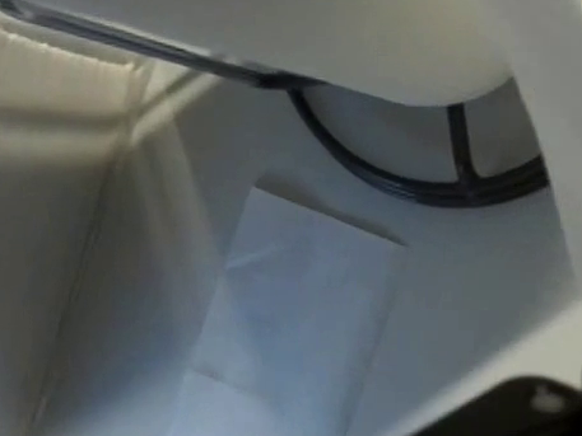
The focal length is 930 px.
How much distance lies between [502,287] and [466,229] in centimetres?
3.0

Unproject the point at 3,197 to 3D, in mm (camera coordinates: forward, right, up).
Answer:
(419, -113, 8)

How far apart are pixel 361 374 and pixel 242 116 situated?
13.1 centimetres

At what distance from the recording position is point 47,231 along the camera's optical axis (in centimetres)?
45.4

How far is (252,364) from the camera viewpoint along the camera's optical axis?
0.45 metres

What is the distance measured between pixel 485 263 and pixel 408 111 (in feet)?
0.25

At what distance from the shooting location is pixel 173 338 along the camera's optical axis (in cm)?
46.5

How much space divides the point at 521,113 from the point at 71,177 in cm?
20.5

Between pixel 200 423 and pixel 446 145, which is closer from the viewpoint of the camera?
pixel 446 145

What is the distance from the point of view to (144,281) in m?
0.47

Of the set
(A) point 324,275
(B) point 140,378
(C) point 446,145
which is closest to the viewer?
(C) point 446,145

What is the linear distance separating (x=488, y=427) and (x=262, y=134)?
343 mm

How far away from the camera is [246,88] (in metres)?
0.45

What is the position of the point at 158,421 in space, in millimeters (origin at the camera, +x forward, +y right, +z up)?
(469, -61, -98)

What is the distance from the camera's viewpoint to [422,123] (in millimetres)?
408

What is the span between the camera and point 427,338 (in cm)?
41.5

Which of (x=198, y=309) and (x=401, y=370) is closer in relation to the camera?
(x=401, y=370)

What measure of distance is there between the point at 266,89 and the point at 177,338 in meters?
0.12

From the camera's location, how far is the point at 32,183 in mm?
431

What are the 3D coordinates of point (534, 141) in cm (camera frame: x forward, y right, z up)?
(38.7, 10.2, 3.3)

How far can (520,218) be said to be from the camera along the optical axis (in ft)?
1.30

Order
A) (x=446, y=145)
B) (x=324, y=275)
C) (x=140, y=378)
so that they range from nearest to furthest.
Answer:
(x=446, y=145)
(x=324, y=275)
(x=140, y=378)

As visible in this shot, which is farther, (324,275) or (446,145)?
(324,275)
